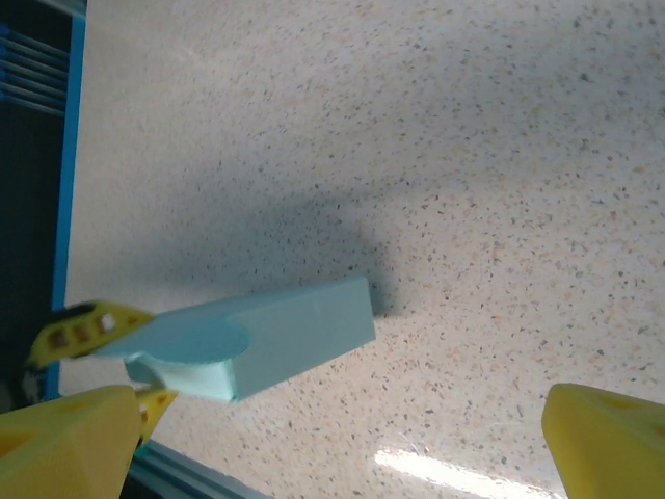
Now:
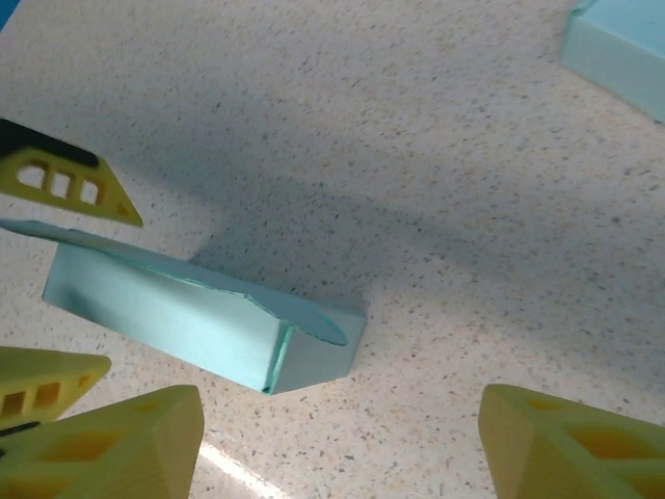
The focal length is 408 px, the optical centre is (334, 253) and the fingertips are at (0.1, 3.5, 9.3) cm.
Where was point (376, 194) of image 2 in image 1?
[361, 171]
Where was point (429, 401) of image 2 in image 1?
[477, 334]
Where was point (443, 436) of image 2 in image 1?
[501, 360]
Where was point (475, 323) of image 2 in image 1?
[488, 243]
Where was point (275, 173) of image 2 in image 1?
[280, 194]
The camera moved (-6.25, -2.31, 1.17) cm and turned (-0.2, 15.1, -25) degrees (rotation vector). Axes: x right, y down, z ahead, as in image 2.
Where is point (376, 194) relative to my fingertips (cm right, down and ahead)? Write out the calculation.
Match in image 1: (361, 171)
Lens distortion: small
Without the rotation = (361, 171) rotated by (0.2, -15.1, 25) degrees = (289, 165)
Parallax in x = 289 − 376 = -87 px
Pixels from centre = 289 − 334 = -45 px
Depth = (focal length × move right − pixels from centre × move ahead) / parallax = (408 × (-6.25) − (-45) × 1.17) / (-87) = (-2550 − (-52.65)) / (-87) = -2497.35 / (-87) = 28.7 cm
Right of the camera = (x − centre x) × depth / focal length = (376 − 334) × 28.7 / 408 = 3.0 cm
Down from the camera = (y − centre y) × depth / focal length = (194 − 253) × 28.7 / 408 = -4.2 cm
From the fingertips = (right, down, depth) − fingertips = (3.0, -4.2, 28.7) − (0.1, 3.5, 9.3) = (2.9, -7.7, 19.4) cm
Is that point where the fingertips would close? no
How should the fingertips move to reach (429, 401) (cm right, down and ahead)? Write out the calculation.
Match in image 1: (477, 334)
Lens distortion: small
Without the rotation = (477, 334) rotated by (0.2, -15.1, 25) degrees = (323, 357)
Parallax in x = 323 − 429 = -106 px
Pixels from centre = 323 − 334 = -11 px
Depth = (focal length × move right − pixels from centre × move ahead) / parallax = (408 × (-6.25) − (-11) × 1.17) / (-106) = (-2550 − (-12.87)) / (-106) = -2537.13 / (-106) = 23.9 cm
Right of the camera = (x − centre x) × depth / focal length = (429 − 334) × 23.9 / 408 = 5.6 cm
Down from the camera = (y − centre y) × depth / focal length = (401 − 253) × 23.9 / 408 = 8.7 cm
From the fingertips = (right, down, depth) − fingertips = (5.6, 8.7, 23.9) − (0.1, 3.5, 9.3) = (5.5, 5.2, 14.6) cm
Is that point where the fingertips would close? no
